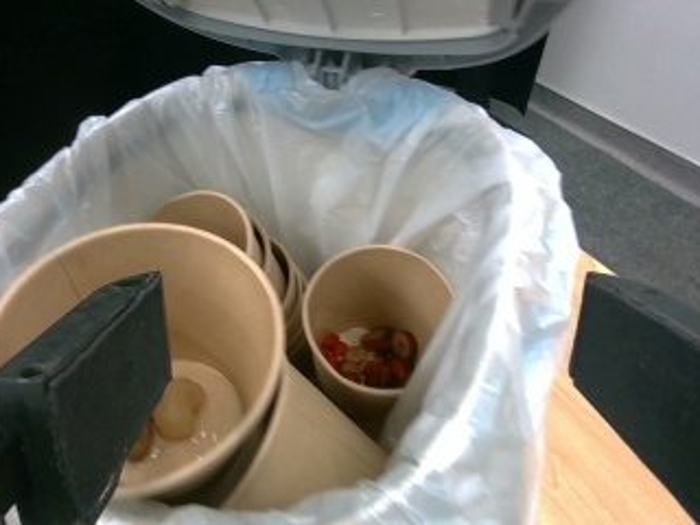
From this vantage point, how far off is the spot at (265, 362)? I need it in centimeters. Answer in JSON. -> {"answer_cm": 13.3}
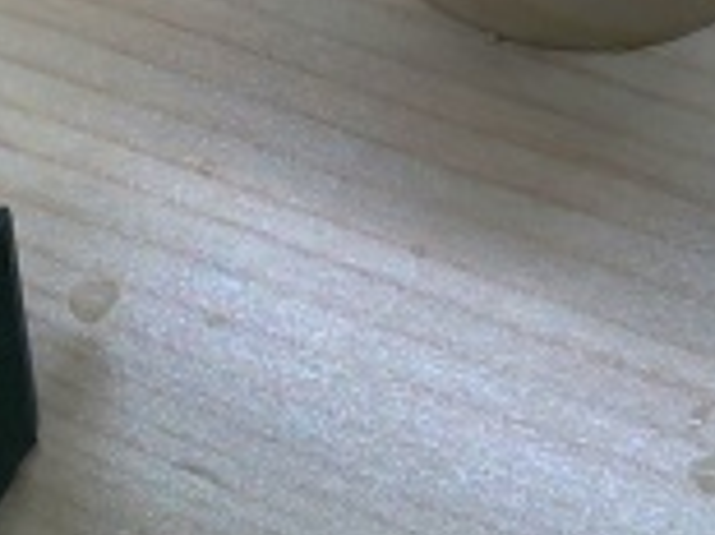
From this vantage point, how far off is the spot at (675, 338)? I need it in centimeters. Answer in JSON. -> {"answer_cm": 10.0}
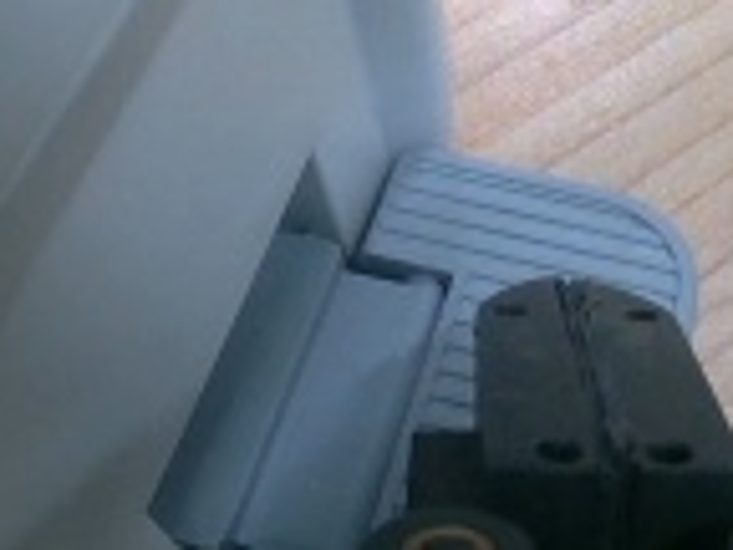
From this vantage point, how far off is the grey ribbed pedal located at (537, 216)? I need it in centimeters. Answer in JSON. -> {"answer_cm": 12.1}
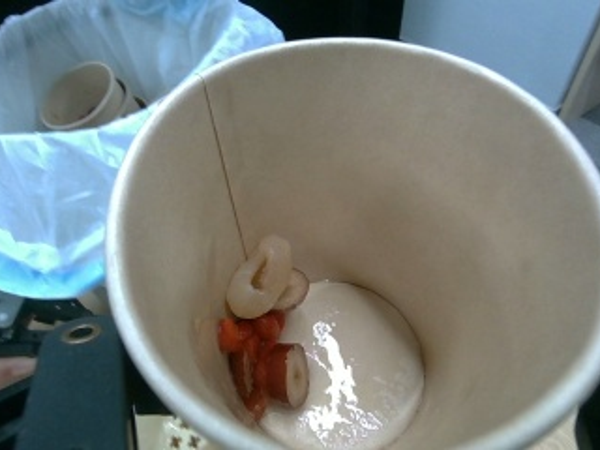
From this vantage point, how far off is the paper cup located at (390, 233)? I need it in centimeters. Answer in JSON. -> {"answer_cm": 14.6}
